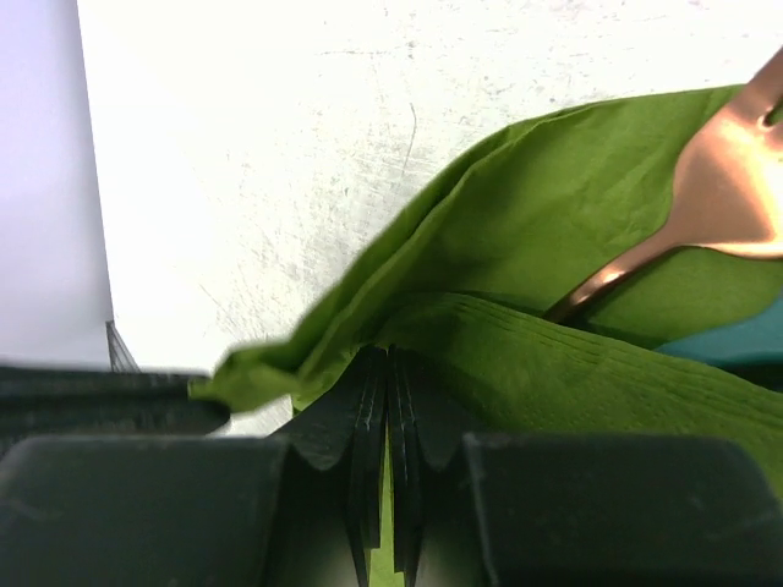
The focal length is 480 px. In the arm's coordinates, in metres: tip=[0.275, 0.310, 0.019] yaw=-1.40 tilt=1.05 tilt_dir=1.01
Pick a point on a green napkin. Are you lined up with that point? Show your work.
Green napkin: at (567, 188)
Spot straight below the gripper: (412, 343)
Offset right in the image ≈ 0.053 m
Offset up in the image ≈ 0.051 m
Image right, in the arm's axes = (cos(yaw), sin(yaw)) = (cos(-1.40), sin(-1.40)) = (0.170, -0.985)
Image up, in the arm's axes = (-sin(yaw), cos(yaw)) = (0.985, 0.170)
Move = offset right * image right + offset up * image up = 0.053 * (0.170, -0.985) + 0.051 * (0.985, 0.170) = (0.059, -0.044) m
Goal = tip + move = (0.275, 0.310) + (0.059, -0.044) = (0.334, 0.266) m
Length of the move = sqrt(0.059^2 + (-0.044)^2) = 0.074 m
Lined up (within 0.02 m)? 0.074 >= 0.02, so no
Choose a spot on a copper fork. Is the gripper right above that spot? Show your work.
Copper fork: at (727, 204)
Spot straight below the gripper: (412, 343)
Offset right in the image ≈ 0.084 m
Offset up in the image ≈ 0.050 m
Image right, in the arm's axes = (cos(yaw), sin(yaw)) = (cos(-1.40), sin(-1.40)) = (0.170, -0.985)
Image up, in the arm's axes = (-sin(yaw), cos(yaw)) = (0.985, 0.170)
Move = offset right * image right + offset up * image up = 0.084 * (0.170, -0.985) + 0.050 * (0.985, 0.170) = (0.064, -0.074) m
Goal = tip + move = (0.275, 0.310) + (0.064, -0.074) = (0.339, 0.236) m
Length of the move = sqrt(0.064^2 + (-0.074)^2) = 0.098 m
Lined up (within 0.02 m)? 0.098 >= 0.02, so no
